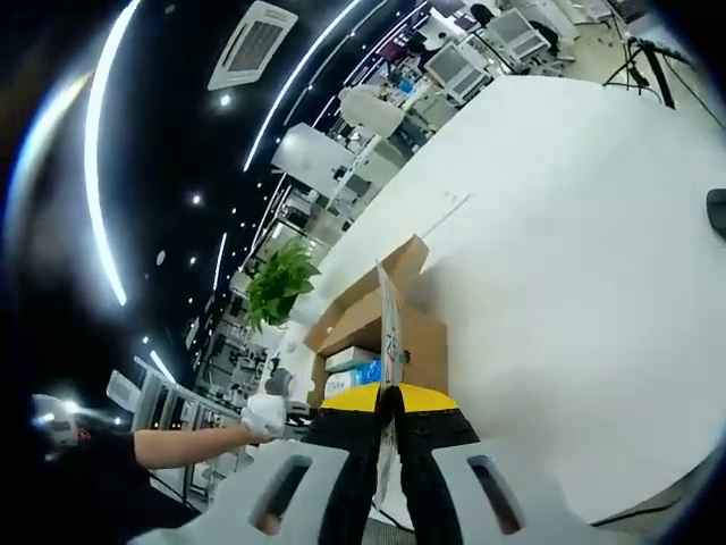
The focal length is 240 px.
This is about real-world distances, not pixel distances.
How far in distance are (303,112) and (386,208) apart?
5.575 meters

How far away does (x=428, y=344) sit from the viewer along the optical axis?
0.298 meters

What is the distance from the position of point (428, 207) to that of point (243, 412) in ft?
1.996

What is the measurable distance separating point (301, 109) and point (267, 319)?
5.528 meters

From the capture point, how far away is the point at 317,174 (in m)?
5.166

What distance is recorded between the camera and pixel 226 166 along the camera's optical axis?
2.872 meters

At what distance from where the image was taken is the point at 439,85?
159.5 centimetres

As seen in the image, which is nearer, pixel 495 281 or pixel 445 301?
pixel 495 281

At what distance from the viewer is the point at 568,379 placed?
164 mm

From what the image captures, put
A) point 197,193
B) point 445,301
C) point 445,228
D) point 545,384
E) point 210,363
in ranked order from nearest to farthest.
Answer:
point 545,384, point 445,301, point 445,228, point 197,193, point 210,363

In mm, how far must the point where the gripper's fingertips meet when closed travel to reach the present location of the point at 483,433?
177

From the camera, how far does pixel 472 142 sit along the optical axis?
0.564 m

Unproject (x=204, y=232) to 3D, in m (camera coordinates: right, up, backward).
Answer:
(-3.158, 0.813, -3.350)

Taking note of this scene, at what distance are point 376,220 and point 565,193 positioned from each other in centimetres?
72.9

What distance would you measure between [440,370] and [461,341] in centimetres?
5.2

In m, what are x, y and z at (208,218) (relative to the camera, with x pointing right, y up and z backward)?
(-3.013, 1.028, -3.253)

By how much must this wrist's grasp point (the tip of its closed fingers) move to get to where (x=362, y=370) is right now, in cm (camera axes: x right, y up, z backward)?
(-4.4, -10.0, -25.0)

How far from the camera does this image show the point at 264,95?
93.92 inches

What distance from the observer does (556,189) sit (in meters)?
0.270

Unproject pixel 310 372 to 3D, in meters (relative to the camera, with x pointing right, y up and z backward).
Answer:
(-0.240, -0.319, -0.732)

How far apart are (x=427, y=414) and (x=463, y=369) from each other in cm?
23.1

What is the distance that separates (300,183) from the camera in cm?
545.1

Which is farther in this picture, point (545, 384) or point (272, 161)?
point (272, 161)

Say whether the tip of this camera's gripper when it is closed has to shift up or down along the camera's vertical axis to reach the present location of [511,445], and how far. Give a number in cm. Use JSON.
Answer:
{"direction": "down", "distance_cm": 11.8}

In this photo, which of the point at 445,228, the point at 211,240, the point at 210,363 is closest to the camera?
the point at 445,228

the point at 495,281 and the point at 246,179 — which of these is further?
the point at 246,179

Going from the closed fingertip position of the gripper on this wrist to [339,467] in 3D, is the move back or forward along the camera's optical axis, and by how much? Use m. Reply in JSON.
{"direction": "back", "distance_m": 0.076}
